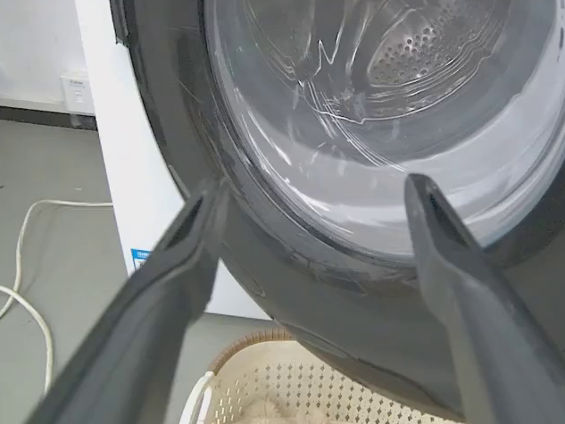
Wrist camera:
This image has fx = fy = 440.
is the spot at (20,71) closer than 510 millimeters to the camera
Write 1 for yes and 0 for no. 0
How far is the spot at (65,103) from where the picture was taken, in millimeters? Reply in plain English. Measured from the camera, the spot at (65,103) is 1146 millimeters away.
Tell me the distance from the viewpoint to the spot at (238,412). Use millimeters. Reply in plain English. Looking through the camera, the spot at (238,412) is about 524 millimeters away.
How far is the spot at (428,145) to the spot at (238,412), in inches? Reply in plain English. Straight-line distance, the spot at (428,145) to the spot at (238,412): 14.4 inches.
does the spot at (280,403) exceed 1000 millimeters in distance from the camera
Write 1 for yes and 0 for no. 0
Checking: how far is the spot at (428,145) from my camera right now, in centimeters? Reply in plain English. The distance from the camera to the spot at (428,145) is 44.6 centimeters.
